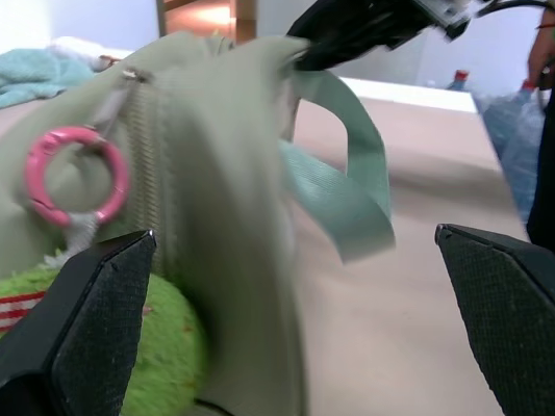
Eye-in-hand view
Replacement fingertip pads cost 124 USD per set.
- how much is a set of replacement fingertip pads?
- A set of replacement fingertip pads costs 124 USD.
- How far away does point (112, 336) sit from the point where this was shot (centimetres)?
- Somewhere near 7 centimeters.
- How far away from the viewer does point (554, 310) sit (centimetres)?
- Roughly 6 centimeters.
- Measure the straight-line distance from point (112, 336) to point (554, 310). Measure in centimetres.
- Just about 7 centimeters.
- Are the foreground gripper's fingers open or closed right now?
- Open, fingers wide apart.
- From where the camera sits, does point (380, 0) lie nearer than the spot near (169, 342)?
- nope
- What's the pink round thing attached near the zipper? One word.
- Ring
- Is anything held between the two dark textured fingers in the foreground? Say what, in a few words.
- No, nothing is held.
